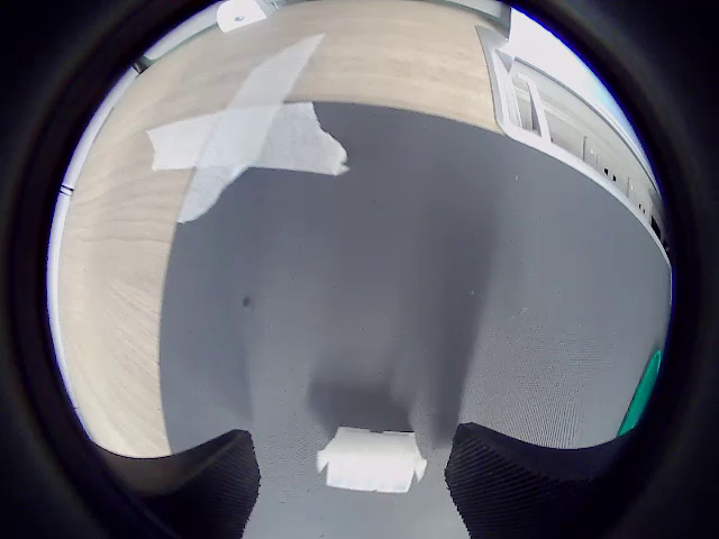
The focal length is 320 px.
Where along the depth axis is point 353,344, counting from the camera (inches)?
About 3.6 inches
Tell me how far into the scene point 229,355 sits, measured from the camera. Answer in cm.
About 9.5 centimetres
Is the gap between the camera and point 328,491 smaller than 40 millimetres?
No
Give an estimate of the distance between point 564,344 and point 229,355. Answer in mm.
About 116 millimetres
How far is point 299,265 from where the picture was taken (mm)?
About 95 millimetres
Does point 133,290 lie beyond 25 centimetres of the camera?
No
